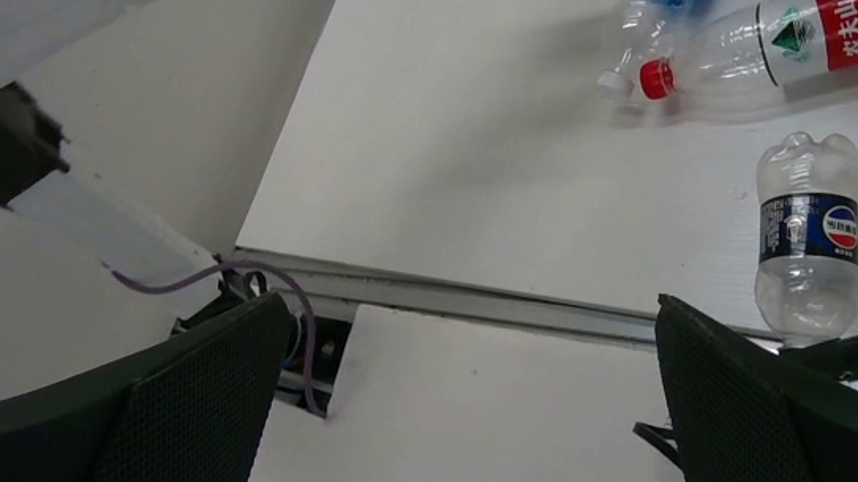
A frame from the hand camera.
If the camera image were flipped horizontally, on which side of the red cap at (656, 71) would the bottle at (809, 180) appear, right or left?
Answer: Left
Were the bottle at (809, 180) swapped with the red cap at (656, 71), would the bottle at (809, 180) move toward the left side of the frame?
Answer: Yes
